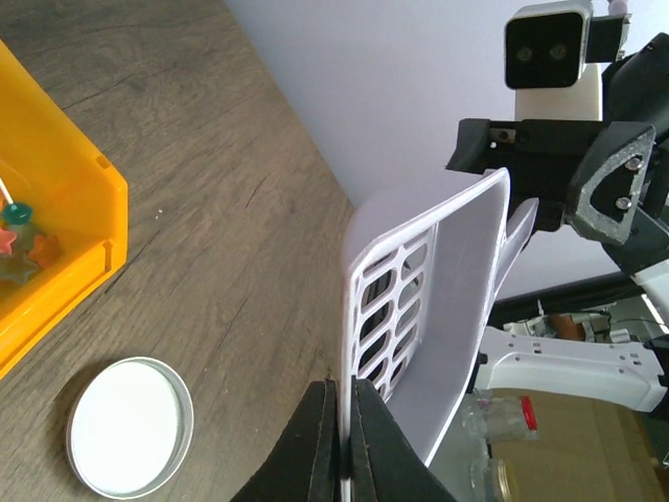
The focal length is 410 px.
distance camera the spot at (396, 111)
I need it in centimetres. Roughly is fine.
64 cm
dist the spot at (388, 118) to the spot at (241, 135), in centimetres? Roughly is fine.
27 cm
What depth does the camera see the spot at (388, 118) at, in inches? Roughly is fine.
26 in
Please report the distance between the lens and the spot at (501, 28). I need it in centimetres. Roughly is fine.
55 cm
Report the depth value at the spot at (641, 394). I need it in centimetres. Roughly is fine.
43 cm
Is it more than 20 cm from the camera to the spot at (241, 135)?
yes
